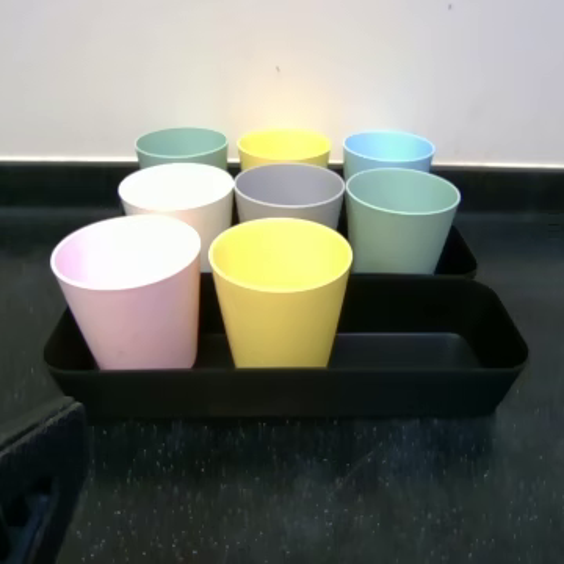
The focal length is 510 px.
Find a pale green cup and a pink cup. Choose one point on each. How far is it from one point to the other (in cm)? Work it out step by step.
Pale green cup: at (387, 193), depth ≈ 36.6 cm
Pink cup: at (122, 260), depth ≈ 29.3 cm
Difference in the image plane ≈ 17.3 cm
Depth difference = 36.6 - 29.3 = 7.3 cm
Straight-line distance = sqrt(difference in the image plane^2 + depth difference^2) = sqrt(17.3^2 + 7.3^2) = 18.8 cm
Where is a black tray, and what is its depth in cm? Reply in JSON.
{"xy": [430, 354], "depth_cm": 32.8}
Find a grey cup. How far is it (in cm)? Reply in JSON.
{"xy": [293, 190], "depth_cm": 37.6}
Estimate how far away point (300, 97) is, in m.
0.447
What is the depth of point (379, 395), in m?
0.268
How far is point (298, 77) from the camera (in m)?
0.437
